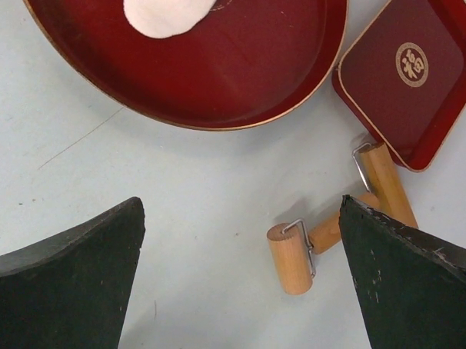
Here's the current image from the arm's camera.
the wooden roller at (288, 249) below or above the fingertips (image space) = below
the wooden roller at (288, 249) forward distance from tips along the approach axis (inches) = 1.7
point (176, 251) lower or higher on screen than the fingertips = lower
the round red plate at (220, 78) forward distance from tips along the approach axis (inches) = 7.0
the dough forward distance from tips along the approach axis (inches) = 8.3
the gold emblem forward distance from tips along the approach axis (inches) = 10.9
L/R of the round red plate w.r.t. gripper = left
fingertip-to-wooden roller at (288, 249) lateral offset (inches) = 1.6 to the right
